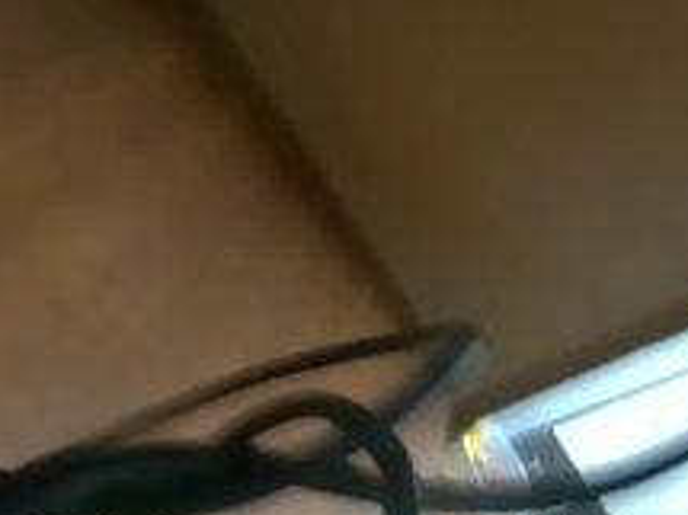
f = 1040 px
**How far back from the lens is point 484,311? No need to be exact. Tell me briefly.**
Estimated at 86 centimetres.

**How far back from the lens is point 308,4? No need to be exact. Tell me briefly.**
Estimated at 84 centimetres.

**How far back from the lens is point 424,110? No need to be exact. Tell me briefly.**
Estimated at 84 centimetres.

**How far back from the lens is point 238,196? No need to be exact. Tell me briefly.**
Estimated at 69 centimetres.

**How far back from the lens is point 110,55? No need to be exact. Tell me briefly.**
Estimated at 65 centimetres.

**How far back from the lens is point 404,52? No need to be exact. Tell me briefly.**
Estimated at 83 centimetres.

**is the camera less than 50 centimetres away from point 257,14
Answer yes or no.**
no

